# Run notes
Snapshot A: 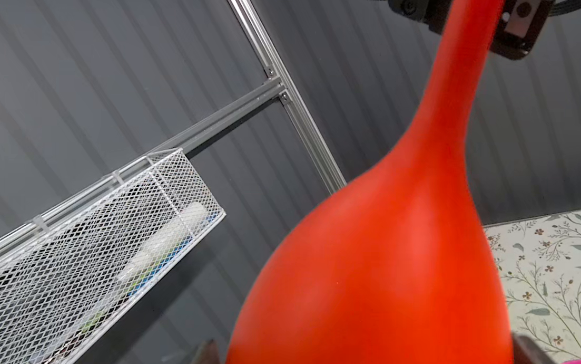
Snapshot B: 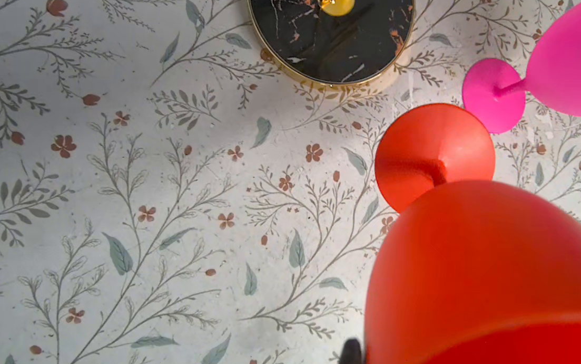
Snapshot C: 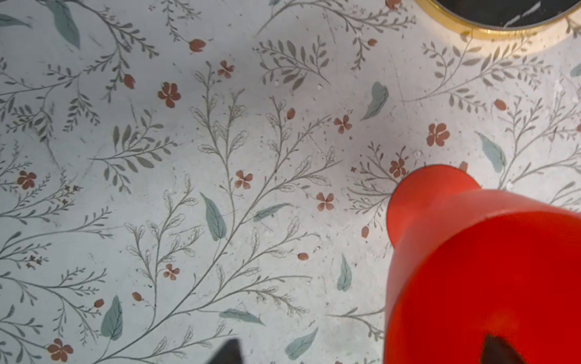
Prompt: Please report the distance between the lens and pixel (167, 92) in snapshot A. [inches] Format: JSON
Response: {"estimate_in": 26.0}

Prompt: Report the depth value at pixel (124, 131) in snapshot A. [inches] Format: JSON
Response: {"estimate_in": 23.4}

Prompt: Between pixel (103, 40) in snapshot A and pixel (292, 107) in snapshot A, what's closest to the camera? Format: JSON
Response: {"estimate": "pixel (103, 40) in snapshot A"}

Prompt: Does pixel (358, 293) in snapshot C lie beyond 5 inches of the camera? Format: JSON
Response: {"estimate": true}

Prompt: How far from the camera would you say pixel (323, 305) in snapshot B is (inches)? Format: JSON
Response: {"estimate_in": 13.0}

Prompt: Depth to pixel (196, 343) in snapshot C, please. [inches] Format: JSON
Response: {"estimate_in": 11.9}

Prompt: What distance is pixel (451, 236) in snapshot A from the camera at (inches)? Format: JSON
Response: {"estimate_in": 2.7}

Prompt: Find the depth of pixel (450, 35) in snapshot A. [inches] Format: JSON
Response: {"estimate_in": 2.2}

